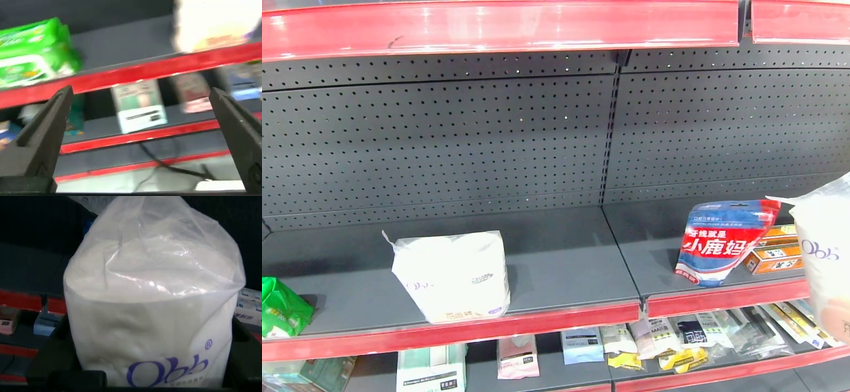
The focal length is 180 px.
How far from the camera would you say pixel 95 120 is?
32.27 inches

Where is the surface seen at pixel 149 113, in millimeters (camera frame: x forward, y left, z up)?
(722, -73, -60)

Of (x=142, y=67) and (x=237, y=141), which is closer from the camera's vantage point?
(x=237, y=141)

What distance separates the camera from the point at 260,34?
0.368 metres

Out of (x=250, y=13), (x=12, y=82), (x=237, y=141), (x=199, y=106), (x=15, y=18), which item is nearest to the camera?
(x=237, y=141)

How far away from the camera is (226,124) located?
4.14 inches

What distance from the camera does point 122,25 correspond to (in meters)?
0.456

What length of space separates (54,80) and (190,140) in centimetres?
76.5

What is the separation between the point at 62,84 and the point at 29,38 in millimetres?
113

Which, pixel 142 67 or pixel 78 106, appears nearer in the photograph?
pixel 142 67

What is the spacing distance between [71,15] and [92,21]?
0.080m

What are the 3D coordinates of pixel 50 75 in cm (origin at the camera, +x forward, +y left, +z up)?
(37.7, 17.0, 4.8)

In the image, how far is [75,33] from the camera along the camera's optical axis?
0.470 meters

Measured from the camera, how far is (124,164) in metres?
0.933

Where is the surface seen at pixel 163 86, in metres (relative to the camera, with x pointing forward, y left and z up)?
(0.823, -0.148, 0.054)

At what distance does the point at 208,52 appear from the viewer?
14.69 inches

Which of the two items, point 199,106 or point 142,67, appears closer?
point 142,67

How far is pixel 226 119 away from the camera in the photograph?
10.5cm

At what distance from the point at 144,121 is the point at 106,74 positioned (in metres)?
0.376

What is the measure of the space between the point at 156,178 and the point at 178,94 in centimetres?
51.2

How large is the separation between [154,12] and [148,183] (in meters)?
0.884

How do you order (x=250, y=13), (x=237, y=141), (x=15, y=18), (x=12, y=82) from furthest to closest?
(x=15, y=18) > (x=12, y=82) > (x=250, y=13) > (x=237, y=141)

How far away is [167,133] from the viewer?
732 mm
